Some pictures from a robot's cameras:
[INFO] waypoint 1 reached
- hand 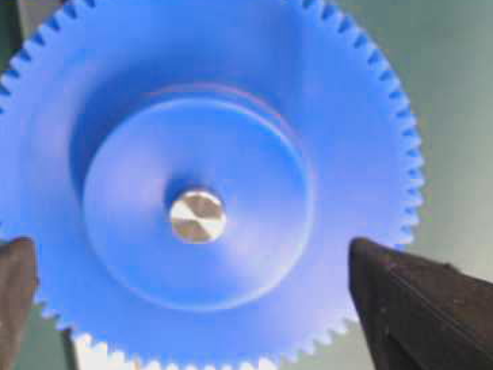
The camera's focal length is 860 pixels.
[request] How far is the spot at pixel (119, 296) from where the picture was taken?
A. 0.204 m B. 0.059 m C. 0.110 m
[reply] A
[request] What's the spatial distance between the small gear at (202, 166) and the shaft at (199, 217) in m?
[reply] 0.011 m.
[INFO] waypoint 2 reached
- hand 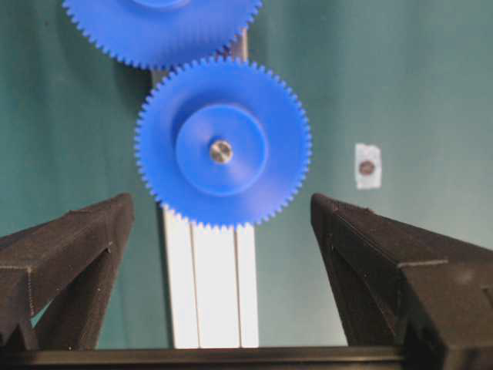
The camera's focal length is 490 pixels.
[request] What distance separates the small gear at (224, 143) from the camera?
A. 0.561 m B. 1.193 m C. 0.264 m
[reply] C
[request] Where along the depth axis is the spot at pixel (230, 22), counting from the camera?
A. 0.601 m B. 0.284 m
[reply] B
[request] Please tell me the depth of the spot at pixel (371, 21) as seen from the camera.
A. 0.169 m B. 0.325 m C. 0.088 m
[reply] B
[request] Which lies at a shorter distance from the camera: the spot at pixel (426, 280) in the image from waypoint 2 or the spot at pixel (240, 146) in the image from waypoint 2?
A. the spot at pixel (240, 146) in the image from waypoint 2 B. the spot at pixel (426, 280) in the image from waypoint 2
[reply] B
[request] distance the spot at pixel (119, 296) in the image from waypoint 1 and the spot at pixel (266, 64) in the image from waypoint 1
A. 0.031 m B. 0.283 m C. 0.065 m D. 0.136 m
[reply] C
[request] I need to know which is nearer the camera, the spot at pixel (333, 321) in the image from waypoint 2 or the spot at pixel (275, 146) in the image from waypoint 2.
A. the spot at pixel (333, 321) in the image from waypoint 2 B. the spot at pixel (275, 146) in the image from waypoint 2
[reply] B
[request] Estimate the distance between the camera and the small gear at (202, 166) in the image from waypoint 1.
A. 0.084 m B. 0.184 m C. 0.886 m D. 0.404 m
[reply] B
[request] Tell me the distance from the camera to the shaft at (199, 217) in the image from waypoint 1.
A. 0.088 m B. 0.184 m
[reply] B
